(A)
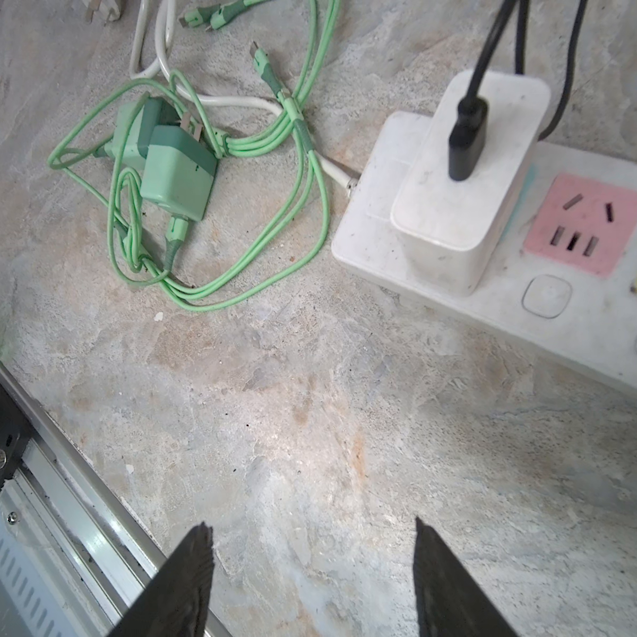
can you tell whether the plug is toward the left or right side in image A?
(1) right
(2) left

1

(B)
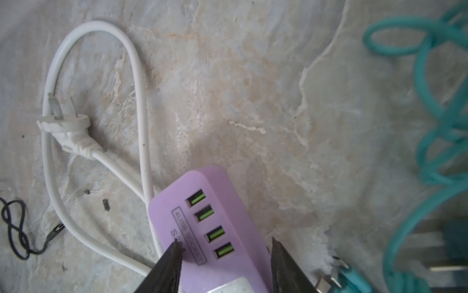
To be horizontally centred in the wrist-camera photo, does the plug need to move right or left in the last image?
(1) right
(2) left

1

